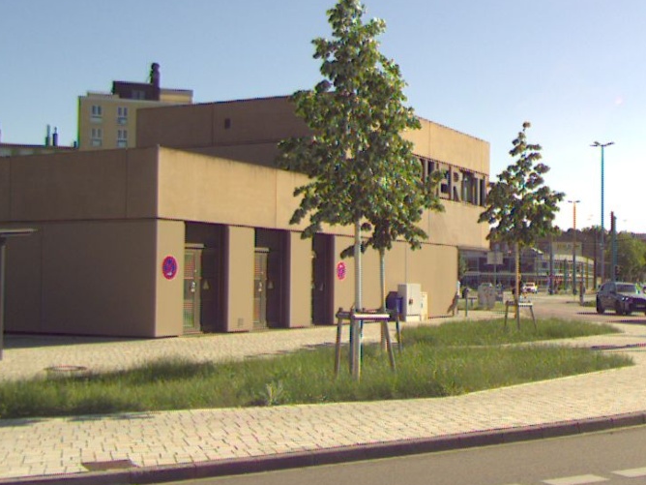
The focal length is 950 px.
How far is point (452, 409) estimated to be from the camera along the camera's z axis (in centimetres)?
1011

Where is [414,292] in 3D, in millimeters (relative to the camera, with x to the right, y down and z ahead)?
(3456, 1815, 35351)

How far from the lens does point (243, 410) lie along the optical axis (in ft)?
34.8

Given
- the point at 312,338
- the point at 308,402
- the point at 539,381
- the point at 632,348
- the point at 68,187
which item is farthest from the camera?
the point at 68,187

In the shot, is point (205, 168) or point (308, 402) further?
point (205, 168)

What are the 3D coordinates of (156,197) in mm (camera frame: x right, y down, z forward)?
(-4030, -1058, 24153)

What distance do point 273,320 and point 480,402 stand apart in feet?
60.1

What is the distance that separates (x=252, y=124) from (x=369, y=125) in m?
20.2

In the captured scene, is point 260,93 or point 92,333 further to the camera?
point 260,93

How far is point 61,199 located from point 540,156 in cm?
1290

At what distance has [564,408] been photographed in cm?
986

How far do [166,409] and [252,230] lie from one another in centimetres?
1742

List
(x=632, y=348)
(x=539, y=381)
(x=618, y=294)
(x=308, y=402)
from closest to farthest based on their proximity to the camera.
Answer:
(x=308, y=402), (x=539, y=381), (x=632, y=348), (x=618, y=294)

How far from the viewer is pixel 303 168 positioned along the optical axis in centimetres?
1413

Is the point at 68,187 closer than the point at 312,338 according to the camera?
No

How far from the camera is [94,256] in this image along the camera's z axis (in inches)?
985

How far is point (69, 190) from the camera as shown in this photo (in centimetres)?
2550

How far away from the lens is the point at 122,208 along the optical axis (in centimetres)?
2450

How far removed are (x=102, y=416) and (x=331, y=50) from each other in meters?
6.20

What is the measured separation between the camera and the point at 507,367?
562 inches

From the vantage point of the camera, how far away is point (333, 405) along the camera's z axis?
35.3 ft

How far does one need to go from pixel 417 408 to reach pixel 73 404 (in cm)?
414

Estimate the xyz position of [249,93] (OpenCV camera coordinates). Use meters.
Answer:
(-2.50, -5.01, 33.90)
